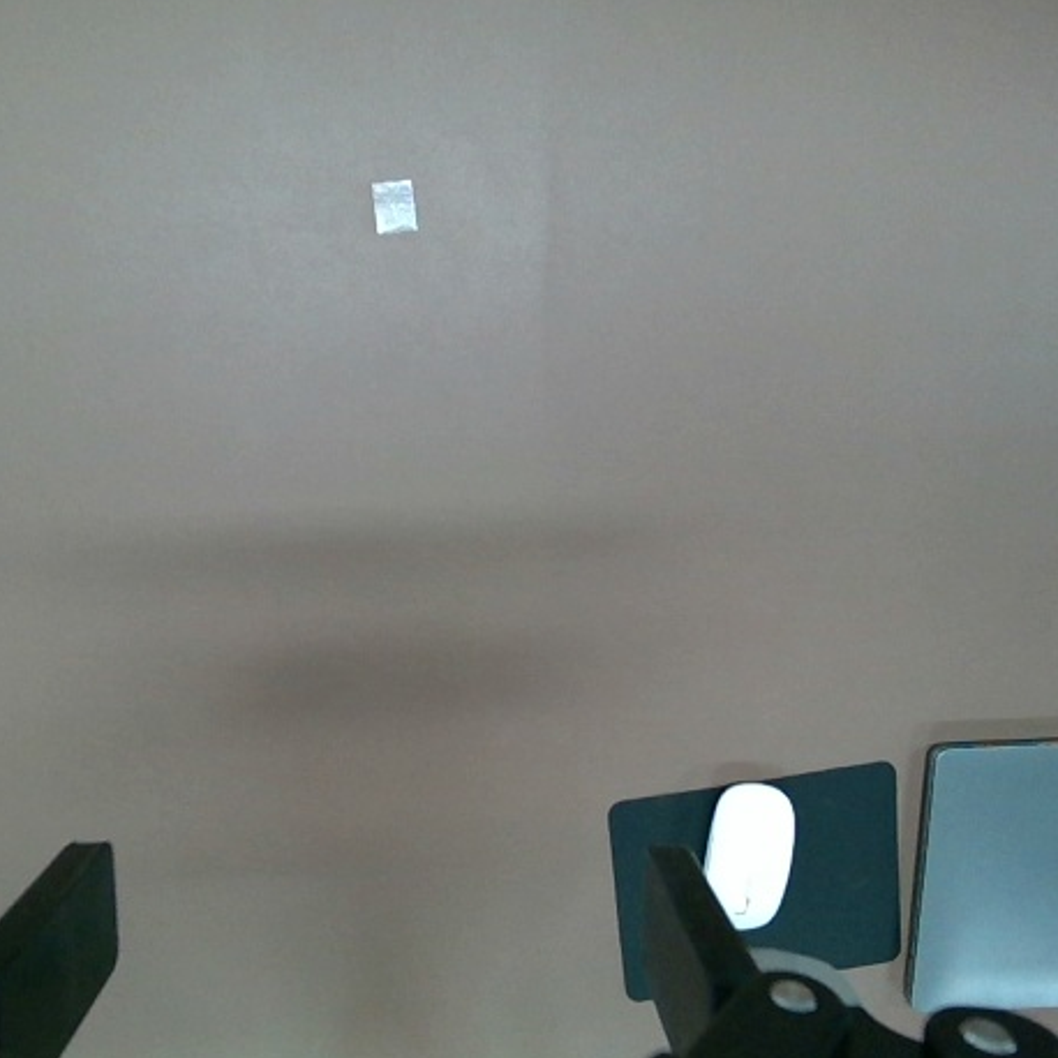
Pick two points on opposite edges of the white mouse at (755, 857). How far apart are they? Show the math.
True size ~ 6.0 cm
Endpoints: (708, 852), (791, 861)
Size in the image = sqrt((791 - 708)**2 + (861 - 852)**2) = 83 px
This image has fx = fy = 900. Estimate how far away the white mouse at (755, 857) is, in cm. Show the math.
Distance from the camera = focal length * true size / size in the image = 900 * 6.0 / 83 = 65.1 cm
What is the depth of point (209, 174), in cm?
52.9
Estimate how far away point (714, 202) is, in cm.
54.7
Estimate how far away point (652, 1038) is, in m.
0.665
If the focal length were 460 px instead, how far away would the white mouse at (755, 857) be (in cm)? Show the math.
Distance from the camera = focal length * true size / size in the image = 460 * 6.0 / 83 = 33.3 cm
